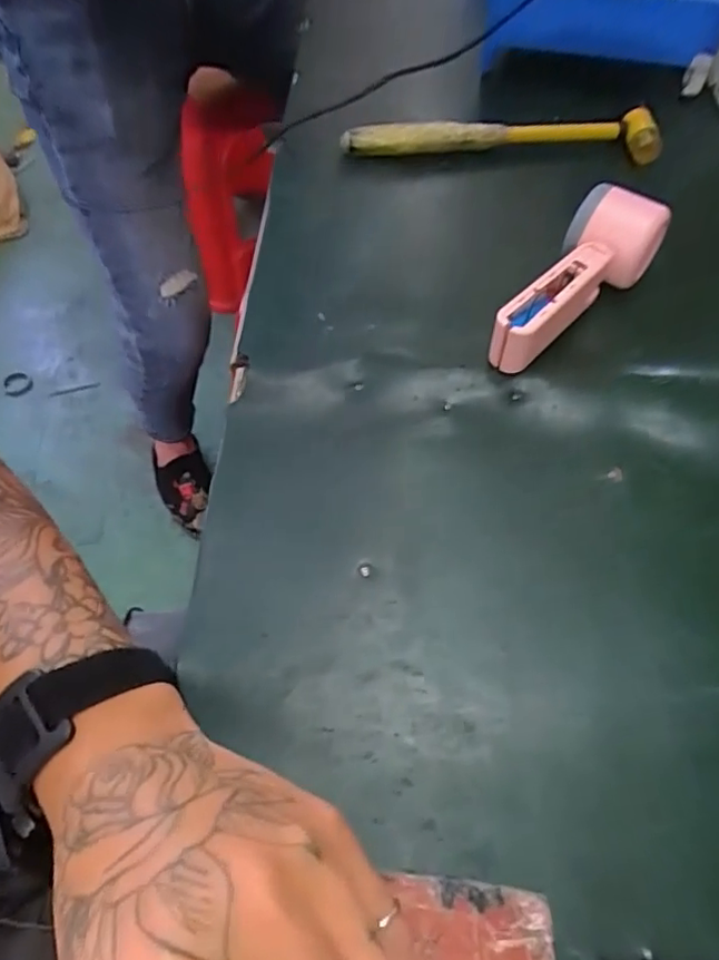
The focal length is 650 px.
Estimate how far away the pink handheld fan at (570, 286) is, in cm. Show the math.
Edge pixels: (643, 195), (506, 374)
Real size across the view ~ 15.0 cm
Size in pixels = sqrt((643 - 506)**2 + (374 - 195)**2) = 225 px
Depth = focal length * real size / size in pixels = 650 * 15.0 / 225 = 43.3 cm
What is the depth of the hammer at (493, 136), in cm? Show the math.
Edge pixels: (341, 136), (660, 136)
Real size across the view ~ 27.1 cm
Size in pixels = 660 - 341 = 319 px
Depth = focal length * real size / size in pixels = 650 * 27.1 / 319 = 55.2 cm
